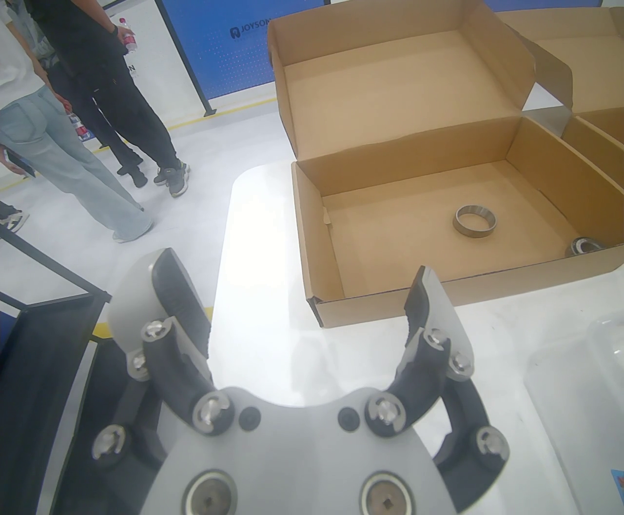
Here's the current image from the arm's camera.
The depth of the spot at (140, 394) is 3 inches.
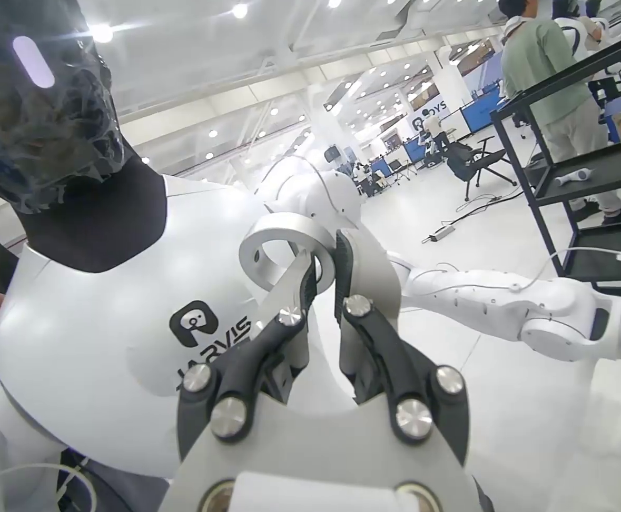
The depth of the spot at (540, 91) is 27 inches.
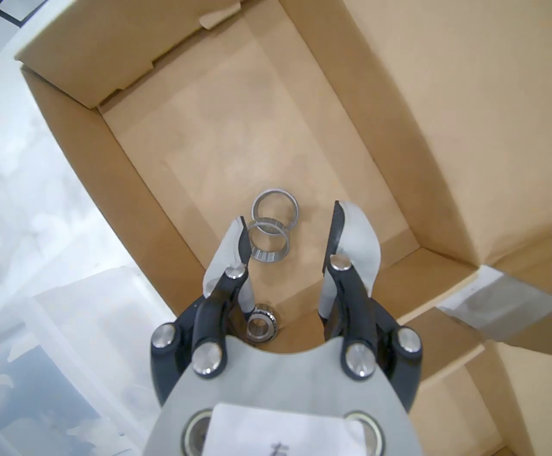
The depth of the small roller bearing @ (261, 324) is 8 inches.
